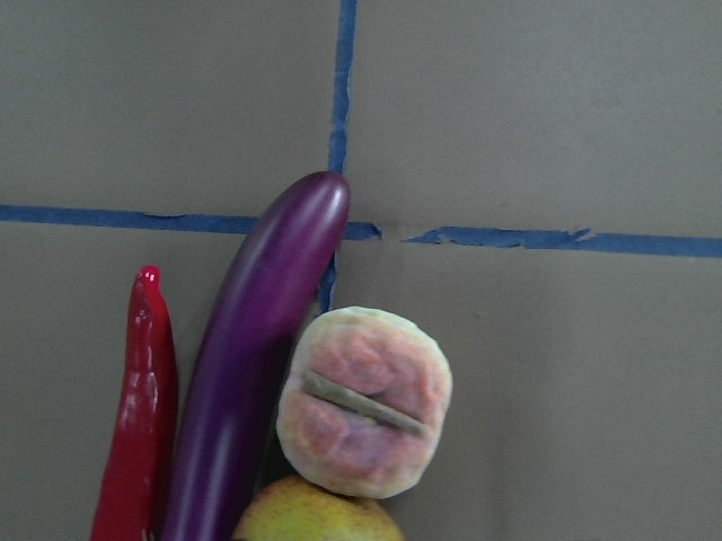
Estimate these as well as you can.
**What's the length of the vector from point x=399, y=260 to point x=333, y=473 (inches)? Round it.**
about 5 in

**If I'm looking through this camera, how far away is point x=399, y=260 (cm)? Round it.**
about 28 cm

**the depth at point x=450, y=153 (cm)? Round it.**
about 29 cm

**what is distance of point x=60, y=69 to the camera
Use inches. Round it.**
about 13 in

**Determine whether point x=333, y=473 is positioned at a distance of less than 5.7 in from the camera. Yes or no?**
no

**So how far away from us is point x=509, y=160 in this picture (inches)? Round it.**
about 11 in

